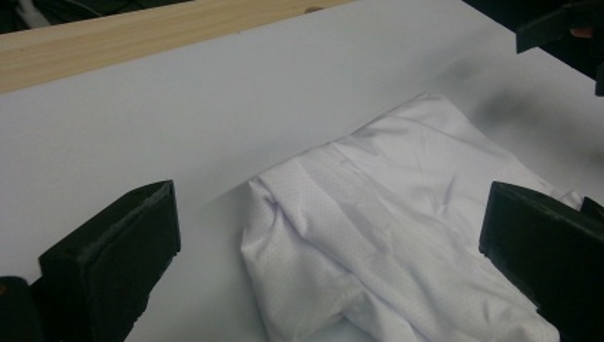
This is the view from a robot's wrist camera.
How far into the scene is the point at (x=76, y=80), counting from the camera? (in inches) Roughly 8.5 inches.
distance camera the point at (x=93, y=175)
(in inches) The depth is 7.0 inches.
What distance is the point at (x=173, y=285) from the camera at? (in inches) Roughly 5.9 inches.
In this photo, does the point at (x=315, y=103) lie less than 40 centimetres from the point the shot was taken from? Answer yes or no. Yes.
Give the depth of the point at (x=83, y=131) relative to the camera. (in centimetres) Its depth is about 19.3 centimetres.
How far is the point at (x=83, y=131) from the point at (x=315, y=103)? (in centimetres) My estimate is 16.5 centimetres.
